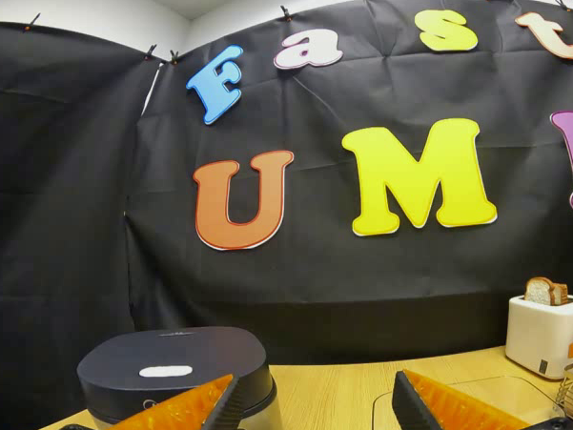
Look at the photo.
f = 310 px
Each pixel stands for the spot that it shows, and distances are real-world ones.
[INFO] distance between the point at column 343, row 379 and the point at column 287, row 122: 76 centimeters
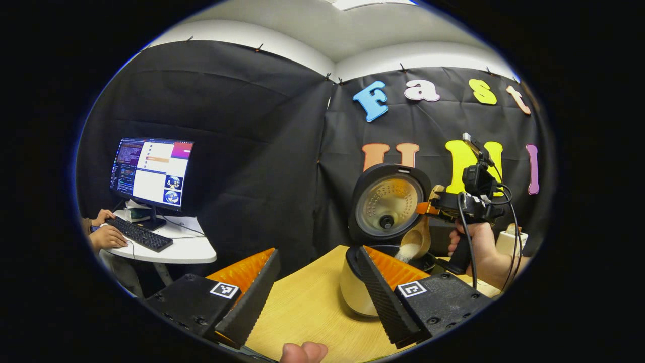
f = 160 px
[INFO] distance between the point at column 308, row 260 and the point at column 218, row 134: 102 centimeters
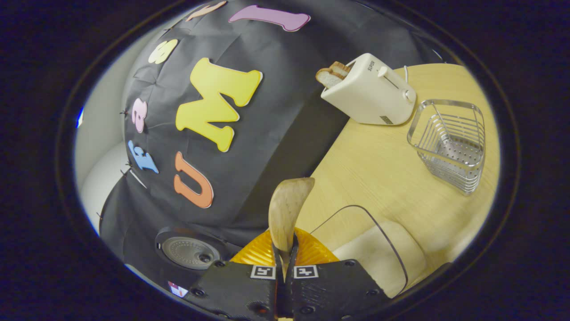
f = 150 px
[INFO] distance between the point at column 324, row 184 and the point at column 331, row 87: 33 centimeters
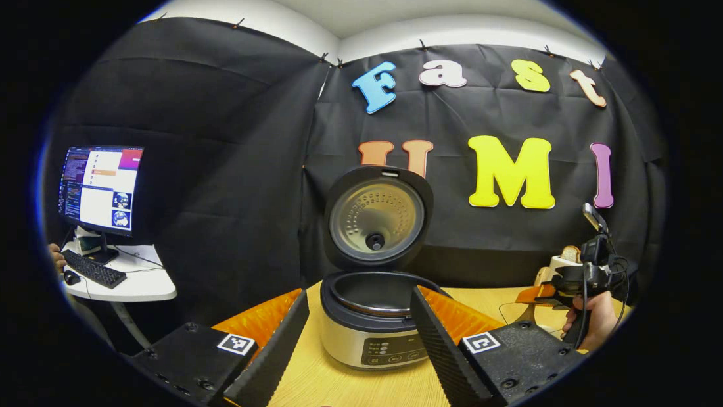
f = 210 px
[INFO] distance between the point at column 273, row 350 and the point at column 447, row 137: 86 centimeters
